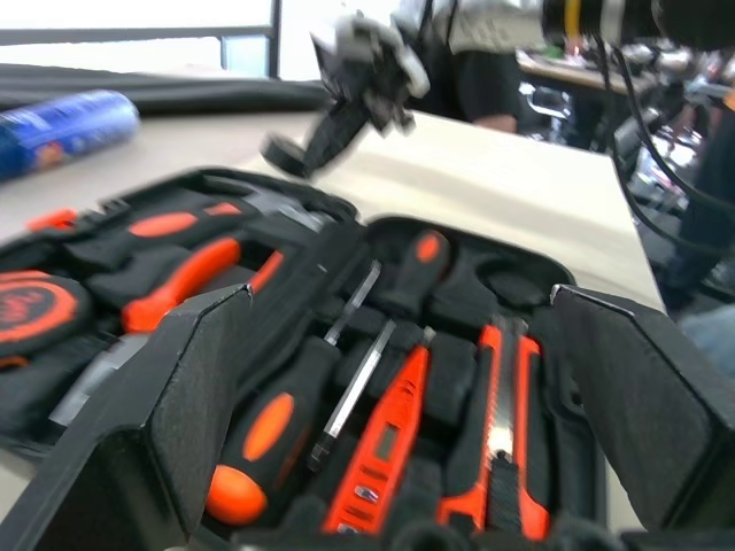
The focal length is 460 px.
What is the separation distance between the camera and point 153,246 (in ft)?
0.832

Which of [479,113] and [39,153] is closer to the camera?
[39,153]

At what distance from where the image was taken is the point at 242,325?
98 millimetres

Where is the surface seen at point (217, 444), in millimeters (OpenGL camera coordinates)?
(-26, -30, -80)

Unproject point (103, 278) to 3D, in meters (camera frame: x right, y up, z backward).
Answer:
(-0.132, -0.001, -0.226)

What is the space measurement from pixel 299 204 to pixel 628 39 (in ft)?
0.847

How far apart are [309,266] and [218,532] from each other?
0.469 ft

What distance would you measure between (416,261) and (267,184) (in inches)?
5.66

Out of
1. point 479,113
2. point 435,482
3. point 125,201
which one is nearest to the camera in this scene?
point 435,482

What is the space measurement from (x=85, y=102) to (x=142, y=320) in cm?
32.3

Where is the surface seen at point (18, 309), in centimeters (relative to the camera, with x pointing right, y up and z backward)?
(-15.0, -1.4, -19.4)

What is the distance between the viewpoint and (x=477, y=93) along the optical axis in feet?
3.026

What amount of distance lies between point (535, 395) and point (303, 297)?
12.0cm

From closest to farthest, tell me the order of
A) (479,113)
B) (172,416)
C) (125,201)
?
1. (172,416)
2. (125,201)
3. (479,113)

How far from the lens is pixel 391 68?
1.112 feet

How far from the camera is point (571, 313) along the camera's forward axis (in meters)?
0.097

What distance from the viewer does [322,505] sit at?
14.8 cm

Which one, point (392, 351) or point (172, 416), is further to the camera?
point (392, 351)

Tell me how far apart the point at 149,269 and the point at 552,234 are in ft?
1.090

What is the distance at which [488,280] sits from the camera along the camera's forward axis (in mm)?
291

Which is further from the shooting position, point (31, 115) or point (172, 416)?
point (31, 115)

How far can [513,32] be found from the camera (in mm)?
339

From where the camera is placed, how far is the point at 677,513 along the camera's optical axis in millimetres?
63
